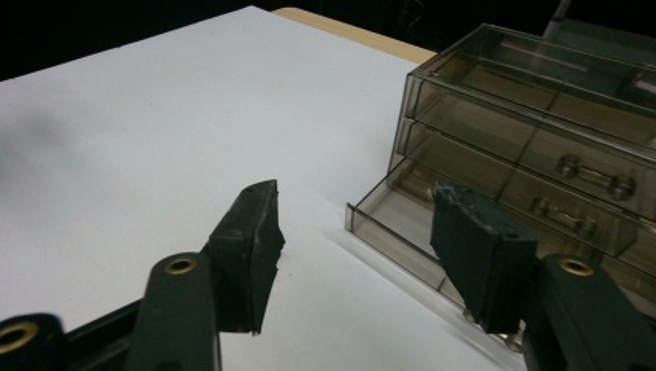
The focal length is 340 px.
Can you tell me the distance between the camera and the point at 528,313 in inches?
2.72

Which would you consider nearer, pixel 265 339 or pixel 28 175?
pixel 265 339

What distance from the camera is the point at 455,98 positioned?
20.6 cm

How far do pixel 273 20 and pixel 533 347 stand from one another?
0.583 metres

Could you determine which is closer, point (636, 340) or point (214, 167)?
point (636, 340)

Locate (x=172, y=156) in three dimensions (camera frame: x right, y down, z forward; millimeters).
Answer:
(-141, -27, 307)

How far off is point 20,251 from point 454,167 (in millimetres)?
309

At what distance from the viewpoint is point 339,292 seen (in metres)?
0.219

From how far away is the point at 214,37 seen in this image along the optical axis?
1.625 ft

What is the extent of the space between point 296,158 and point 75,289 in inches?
7.45

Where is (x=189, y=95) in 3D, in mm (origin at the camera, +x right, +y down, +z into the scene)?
(-157, -104, 382)

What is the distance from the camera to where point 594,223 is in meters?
0.190

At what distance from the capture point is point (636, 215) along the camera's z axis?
174mm

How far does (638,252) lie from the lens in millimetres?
184

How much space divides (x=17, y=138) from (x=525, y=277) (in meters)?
0.425

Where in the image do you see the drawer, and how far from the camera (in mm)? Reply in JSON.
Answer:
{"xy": [403, 224], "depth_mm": 258}

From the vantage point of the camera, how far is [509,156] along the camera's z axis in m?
0.204

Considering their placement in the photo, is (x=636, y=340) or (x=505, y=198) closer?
(x=636, y=340)
